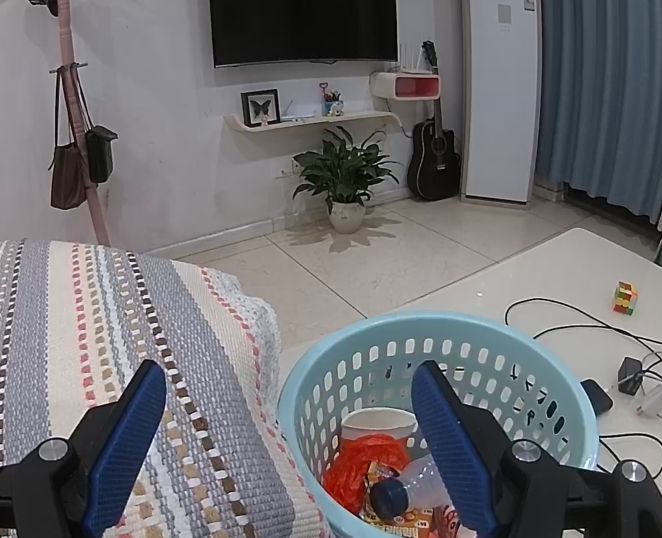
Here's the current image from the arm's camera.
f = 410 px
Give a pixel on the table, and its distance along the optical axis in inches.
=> <524, 273>, 38.5 in
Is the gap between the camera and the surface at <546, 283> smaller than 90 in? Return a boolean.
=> true
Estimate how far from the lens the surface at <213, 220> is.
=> 76.5 in
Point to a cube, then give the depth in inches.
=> <625, 296>, 31.2 in
